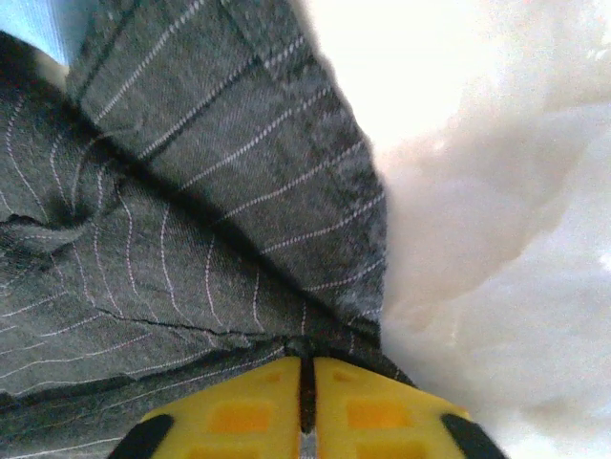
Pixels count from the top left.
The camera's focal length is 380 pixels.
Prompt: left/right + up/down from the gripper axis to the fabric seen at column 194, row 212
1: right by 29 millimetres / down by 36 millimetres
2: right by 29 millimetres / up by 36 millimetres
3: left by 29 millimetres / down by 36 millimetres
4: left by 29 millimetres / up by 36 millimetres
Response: 4: left by 29 millimetres / up by 36 millimetres

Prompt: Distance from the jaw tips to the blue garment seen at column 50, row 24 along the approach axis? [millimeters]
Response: 11 millimetres

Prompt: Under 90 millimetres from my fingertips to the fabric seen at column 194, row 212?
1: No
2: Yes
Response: 2: Yes

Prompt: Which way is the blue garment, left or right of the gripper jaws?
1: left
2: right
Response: 1: left

